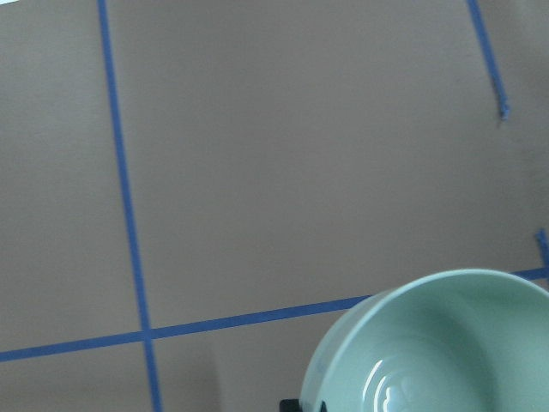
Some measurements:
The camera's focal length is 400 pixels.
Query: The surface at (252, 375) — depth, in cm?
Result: 40.0
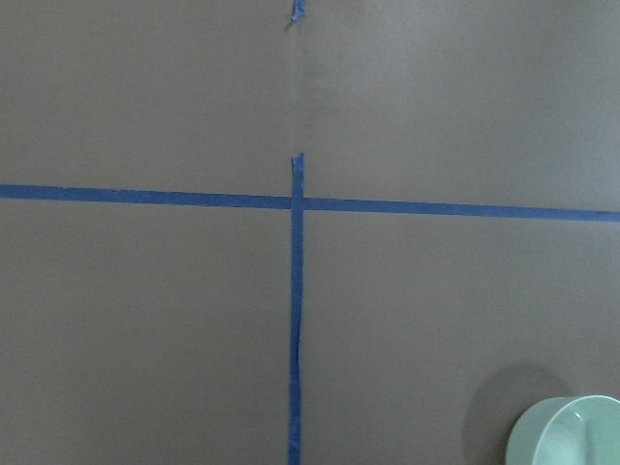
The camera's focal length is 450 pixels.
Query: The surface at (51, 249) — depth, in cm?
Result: 30.6
